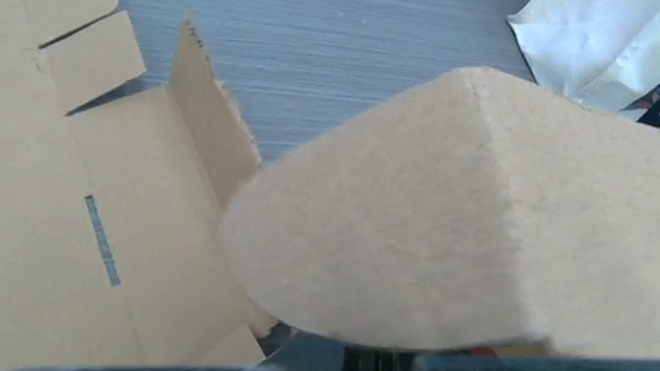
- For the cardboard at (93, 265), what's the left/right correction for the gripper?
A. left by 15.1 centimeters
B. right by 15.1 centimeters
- A
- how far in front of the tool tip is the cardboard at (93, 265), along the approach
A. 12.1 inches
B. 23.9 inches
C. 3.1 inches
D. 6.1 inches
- C
